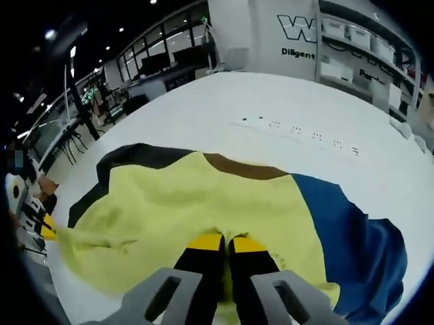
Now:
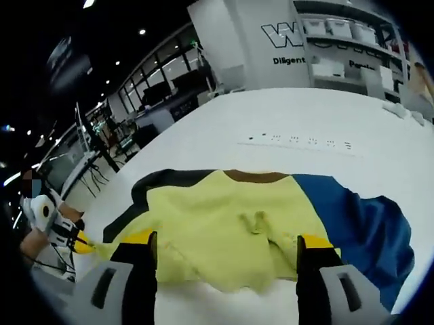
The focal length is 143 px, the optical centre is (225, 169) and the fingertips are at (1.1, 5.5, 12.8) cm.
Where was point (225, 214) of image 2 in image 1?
[200, 213]
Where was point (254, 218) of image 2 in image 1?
[237, 225]
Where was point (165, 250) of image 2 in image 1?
[118, 250]
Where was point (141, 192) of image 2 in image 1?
[106, 169]
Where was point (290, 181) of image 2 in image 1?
[288, 181]
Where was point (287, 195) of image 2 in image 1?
[282, 200]
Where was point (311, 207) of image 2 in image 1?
[310, 222]
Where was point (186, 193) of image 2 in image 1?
[155, 177]
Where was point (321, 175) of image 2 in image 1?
[326, 181]
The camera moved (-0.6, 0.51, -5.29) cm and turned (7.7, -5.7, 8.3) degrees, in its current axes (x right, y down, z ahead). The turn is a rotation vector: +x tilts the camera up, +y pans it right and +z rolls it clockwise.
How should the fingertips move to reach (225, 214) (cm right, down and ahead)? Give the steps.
In image 1: (200, 213)
Lens distortion: small
Corrected for the turn = (200, 213) rotated by (-7.7, 5.7, -8.3) degrees = (222, 237)
Parallax in y = 237 − 214 = 23 px
Pixels from centre = 237 − 169 = 68 px
Depth = (focal length × move down − pixels from centre × move ahead) / parallax = (143 × 0.51 − 68 × (-5.29)) / 23 = (72.93 − (-359.72)) / 23 = 432.65 / 23 = 18.8 cm
Right of the camera ≈ 0.0 cm
Down from the camera ≈ 6.1 cm
Offset = (right, down, depth) − fingertips = (0.0, 6.1, 18.8) − (1.1, 5.5, 12.8) = (-1.1, 0.6, 6.0) cm
Between the fingers? no
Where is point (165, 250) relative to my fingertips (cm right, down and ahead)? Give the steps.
In image 1: (118, 250)
Lens distortion: too large to triangulate
Depth ≈ 16.0 cm
Right of the camera ≈ -8.2 cm
Down from the camera ≈ 11.0 cm
Offset = (right, down, depth) − fingertips = (-8.2, 11.0, 16.0) − (1.1, 5.5, 12.8) = (-9.3, 5.5, 3.2) cm
Between the fingers? no
